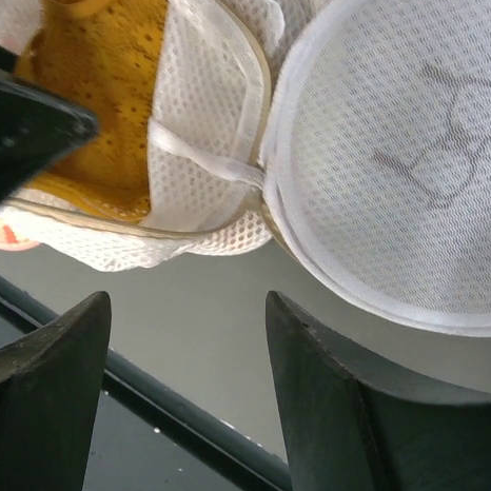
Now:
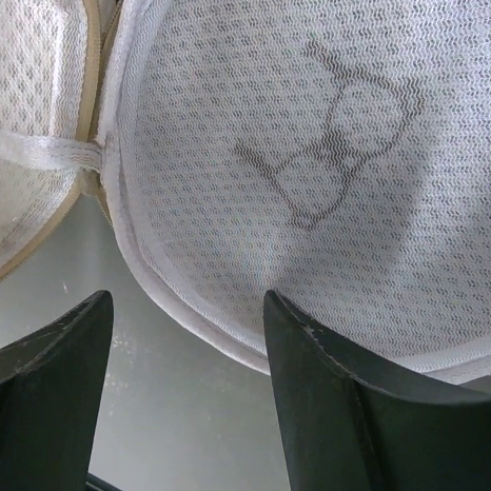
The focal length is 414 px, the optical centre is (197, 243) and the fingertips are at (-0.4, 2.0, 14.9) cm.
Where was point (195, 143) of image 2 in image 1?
[338, 159]
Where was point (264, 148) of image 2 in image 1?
[398, 151]
